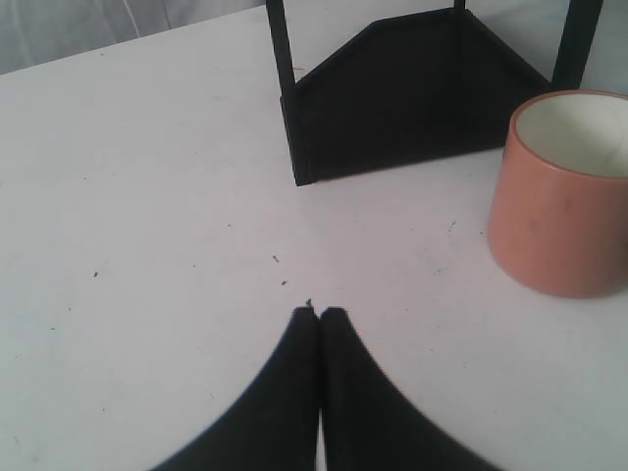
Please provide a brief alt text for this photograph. Dark gripper above a white surface with a reddish-brown cup and black stand
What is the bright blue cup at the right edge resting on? A white surface, but the cup is reddish-brown.
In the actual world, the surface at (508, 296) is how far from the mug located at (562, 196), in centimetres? 7.7
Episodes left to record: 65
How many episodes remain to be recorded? 65 episodes
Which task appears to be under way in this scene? The gripper appears to be working near a cup and a black stand, though it is not holding anything visible.
